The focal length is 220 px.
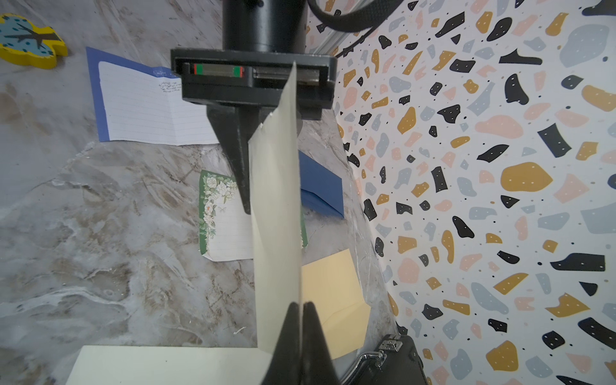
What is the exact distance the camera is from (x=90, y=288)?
206 mm

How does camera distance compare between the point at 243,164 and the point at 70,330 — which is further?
the point at 70,330

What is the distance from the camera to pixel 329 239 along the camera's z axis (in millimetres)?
469

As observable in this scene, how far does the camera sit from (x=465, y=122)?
0.471 meters

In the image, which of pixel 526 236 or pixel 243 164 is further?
pixel 526 236

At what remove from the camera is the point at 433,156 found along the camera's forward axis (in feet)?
1.681

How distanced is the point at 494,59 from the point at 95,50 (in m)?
0.685

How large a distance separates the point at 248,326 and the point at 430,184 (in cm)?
47.7

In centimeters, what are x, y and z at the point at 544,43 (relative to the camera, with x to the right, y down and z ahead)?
(44.0, -25.1, 39.3)

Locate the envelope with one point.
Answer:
(277,199)

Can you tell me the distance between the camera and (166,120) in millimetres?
313

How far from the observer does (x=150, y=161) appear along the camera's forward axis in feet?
0.923

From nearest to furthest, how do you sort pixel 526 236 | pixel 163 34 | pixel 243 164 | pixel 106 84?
pixel 243 164, pixel 106 84, pixel 163 34, pixel 526 236

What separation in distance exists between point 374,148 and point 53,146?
616 millimetres

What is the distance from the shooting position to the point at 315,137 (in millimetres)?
574

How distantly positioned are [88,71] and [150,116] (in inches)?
3.06

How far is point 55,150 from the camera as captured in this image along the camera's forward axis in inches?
8.80

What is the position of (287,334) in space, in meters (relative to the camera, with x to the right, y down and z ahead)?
(-0.006, 0.046, 0.074)
